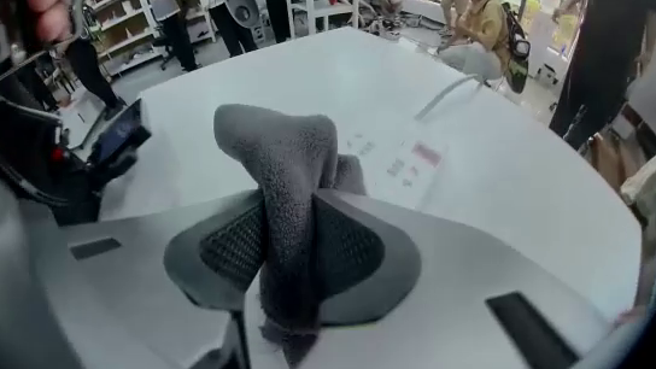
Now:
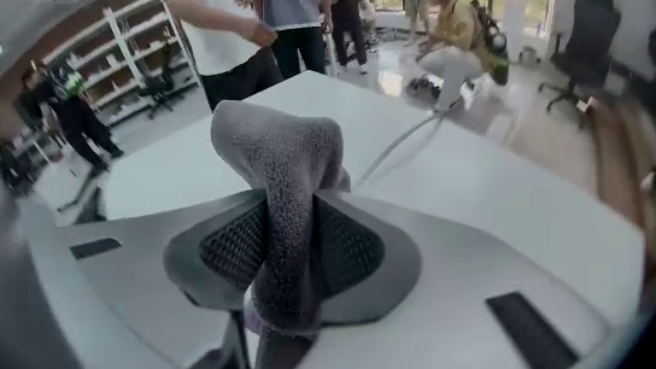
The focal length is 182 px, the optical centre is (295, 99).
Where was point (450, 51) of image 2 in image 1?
[473, 47]
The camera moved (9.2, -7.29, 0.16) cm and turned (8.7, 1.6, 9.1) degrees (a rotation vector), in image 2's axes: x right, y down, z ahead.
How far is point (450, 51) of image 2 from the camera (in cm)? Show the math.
In image 1: (473, 47)
Lens distortion: too large to triangulate
Depth ≈ 108.9 cm
